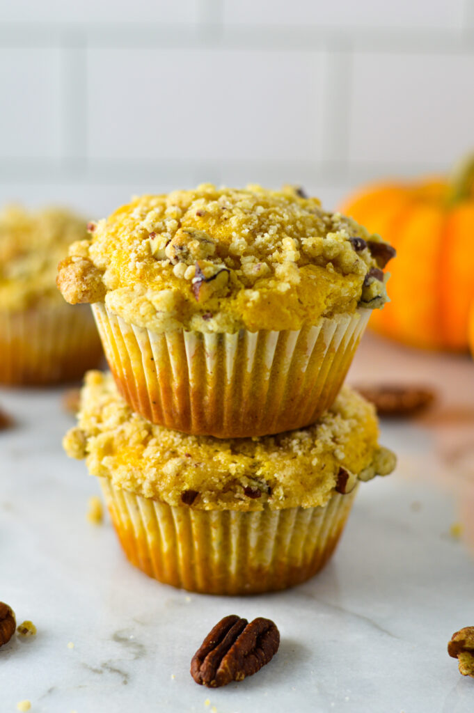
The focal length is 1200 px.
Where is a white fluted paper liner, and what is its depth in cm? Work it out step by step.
Position in the image: (231, 374)
Opposite edges: (113, 374), (346, 372)
Apparent span = √((346 - 113)² + (374 - 372)²) = 233 px
Physical span ≈ 5.9 cm
Depth = focal length × physical span / apparent span = 1200 × 5.9 / 233 = 30.4 cm
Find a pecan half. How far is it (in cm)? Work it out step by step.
Position in the image: (234, 650)
Opposite edges: (191, 675), (275, 626)
Apparent span = √((275 - 191)² + (675 - 626)²) = 97 px
Physical span ≈ 2.3 cm
Depth = focal length × physical span / apparent span = 1200 × 2.3 / 97 = 28.5 cm
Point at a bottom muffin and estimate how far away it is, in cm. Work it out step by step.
Position in the image: (227, 491)
Opposite edges: (67, 451), (389, 471)
Apparent span = √((389 - 67)² + (471 - 451)²) = 323 px
Physical span ≈ 8.4 cm
Depth = focal length × physical span / apparent span = 1200 × 8.4 / 323 = 31.2 cm
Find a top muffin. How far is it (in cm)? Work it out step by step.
Position in the image: (226, 261)
Opposite edges: (60, 264), (391, 255)
Apparent span = √((391 - 60)² + (264 - 255)²) = 331 px
Physical span ≈ 8.2 cm
Depth = focal length × physical span / apparent span = 1200 × 8.2 / 331 = 29.7 cm
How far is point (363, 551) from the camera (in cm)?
34.6
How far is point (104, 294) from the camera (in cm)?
30.2
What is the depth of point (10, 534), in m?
0.349
